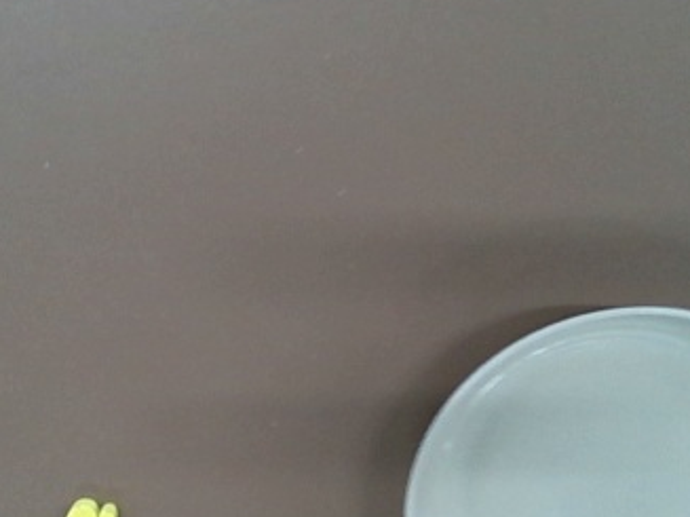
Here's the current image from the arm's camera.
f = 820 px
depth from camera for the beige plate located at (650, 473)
It's about 40.5 centimeters away.

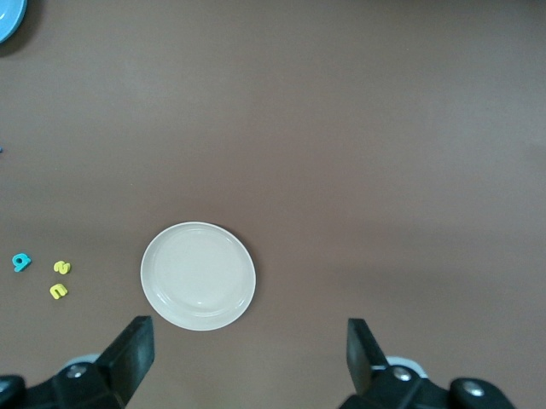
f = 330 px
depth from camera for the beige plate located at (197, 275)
It's about 58.5 centimeters away.

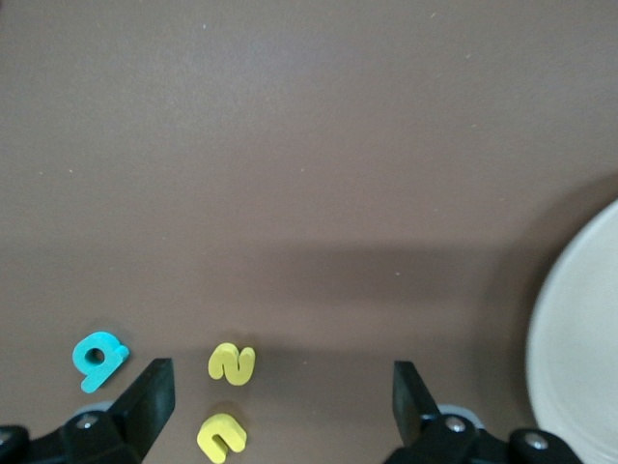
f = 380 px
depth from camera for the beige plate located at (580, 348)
It's about 20.6 centimeters away.

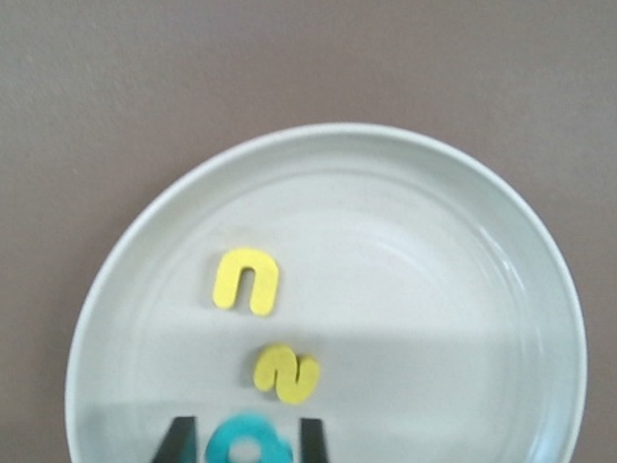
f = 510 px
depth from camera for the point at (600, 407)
It's about 23.7 centimeters away.

